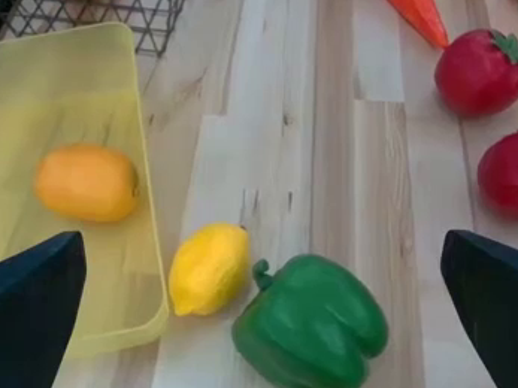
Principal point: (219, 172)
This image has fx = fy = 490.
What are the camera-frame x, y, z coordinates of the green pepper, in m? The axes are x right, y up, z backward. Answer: (0.049, -0.086, -0.262)
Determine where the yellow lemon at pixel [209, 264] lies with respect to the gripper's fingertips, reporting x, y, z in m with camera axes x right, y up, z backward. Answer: (-0.016, -0.040, -0.202)
